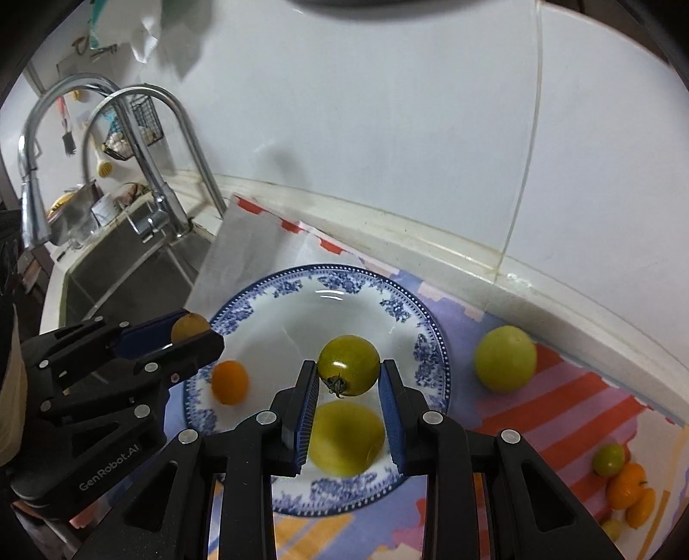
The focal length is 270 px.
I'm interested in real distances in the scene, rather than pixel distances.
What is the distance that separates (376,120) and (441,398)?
0.20 metres

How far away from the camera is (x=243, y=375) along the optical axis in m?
0.19

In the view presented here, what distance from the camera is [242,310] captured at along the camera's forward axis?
9.43 inches

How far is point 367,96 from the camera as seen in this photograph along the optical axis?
0.491ft

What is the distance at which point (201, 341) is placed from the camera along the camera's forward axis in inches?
4.90

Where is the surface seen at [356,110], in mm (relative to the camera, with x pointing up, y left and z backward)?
(140, -6, -164)

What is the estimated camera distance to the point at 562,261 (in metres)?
0.14

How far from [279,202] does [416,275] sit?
186 mm

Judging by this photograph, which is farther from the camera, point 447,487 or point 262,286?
point 262,286

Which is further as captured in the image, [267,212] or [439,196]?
[267,212]

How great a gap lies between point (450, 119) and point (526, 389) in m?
0.20

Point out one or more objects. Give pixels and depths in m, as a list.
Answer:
- green tomato (349,365): 0.107 m

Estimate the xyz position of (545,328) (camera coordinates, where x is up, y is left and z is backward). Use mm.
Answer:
(-26, -158, -169)

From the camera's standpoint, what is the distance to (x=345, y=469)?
0.12 m

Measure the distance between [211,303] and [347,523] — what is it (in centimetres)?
22.3

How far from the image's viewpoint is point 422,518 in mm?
122

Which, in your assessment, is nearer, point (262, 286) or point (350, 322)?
point (350, 322)

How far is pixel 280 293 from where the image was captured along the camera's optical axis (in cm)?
24.9
